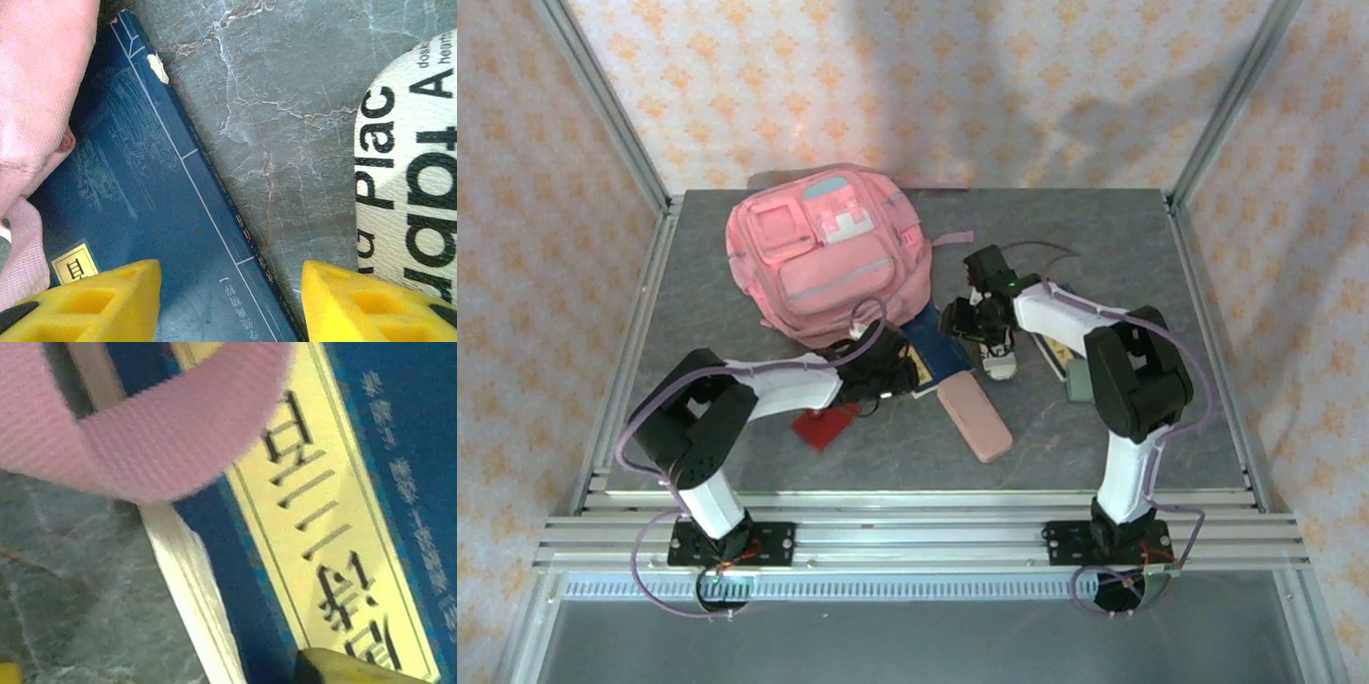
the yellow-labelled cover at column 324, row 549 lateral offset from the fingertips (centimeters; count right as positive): 3.3
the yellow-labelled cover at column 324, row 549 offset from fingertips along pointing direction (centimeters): 2.3
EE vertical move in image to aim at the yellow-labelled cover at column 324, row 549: up
